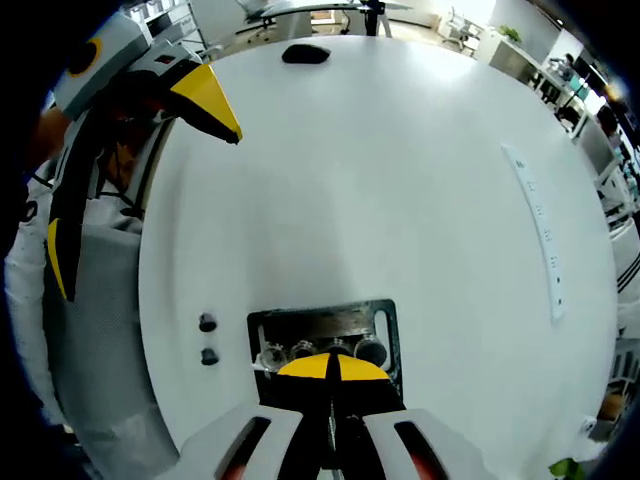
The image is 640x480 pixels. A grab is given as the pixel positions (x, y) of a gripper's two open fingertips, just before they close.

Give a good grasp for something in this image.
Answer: [[200, 369], [220, 345]]

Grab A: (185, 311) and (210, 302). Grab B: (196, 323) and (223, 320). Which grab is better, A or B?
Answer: B

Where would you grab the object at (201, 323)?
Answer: [[196, 324], [223, 319]]

